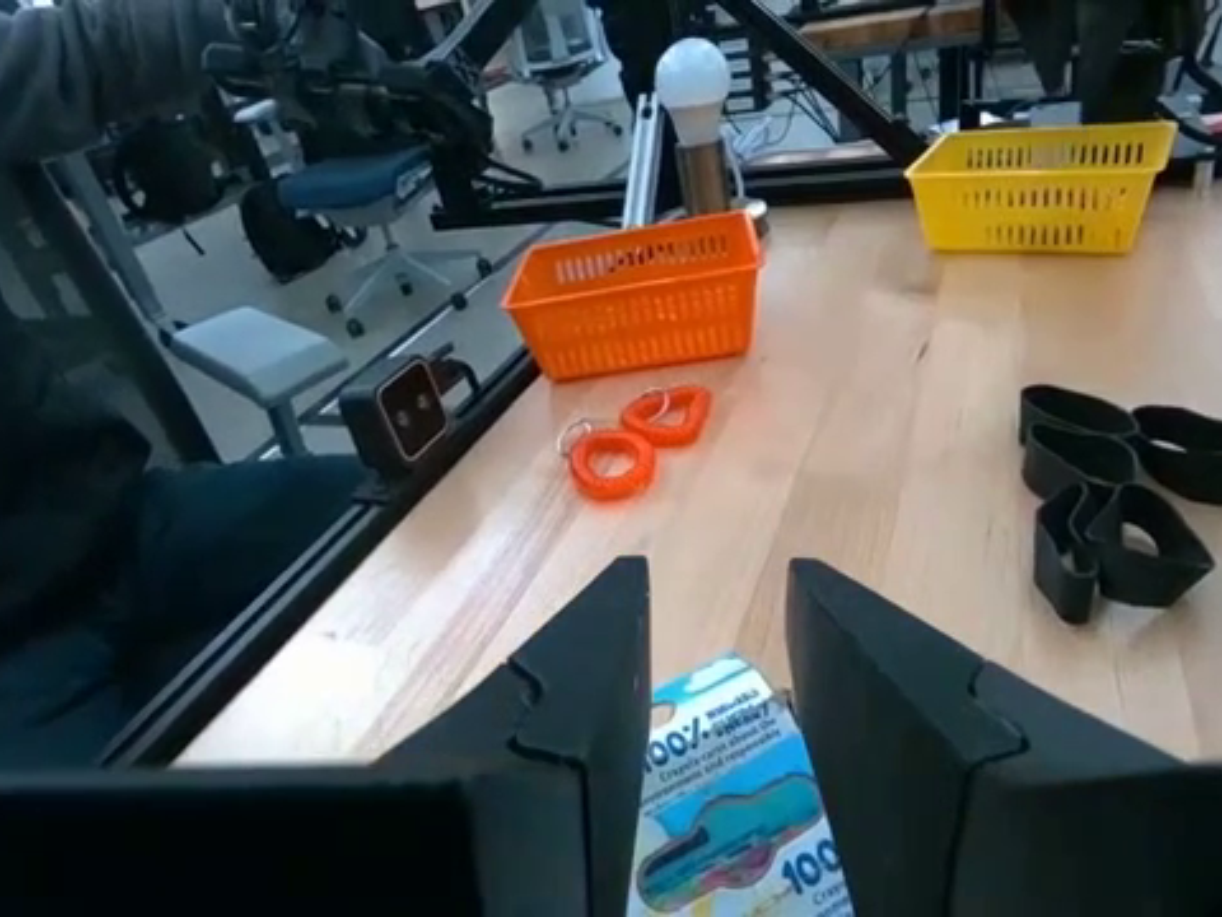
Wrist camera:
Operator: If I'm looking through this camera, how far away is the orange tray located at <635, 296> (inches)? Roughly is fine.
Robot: about 18 in
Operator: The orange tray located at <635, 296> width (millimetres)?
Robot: about 137 mm
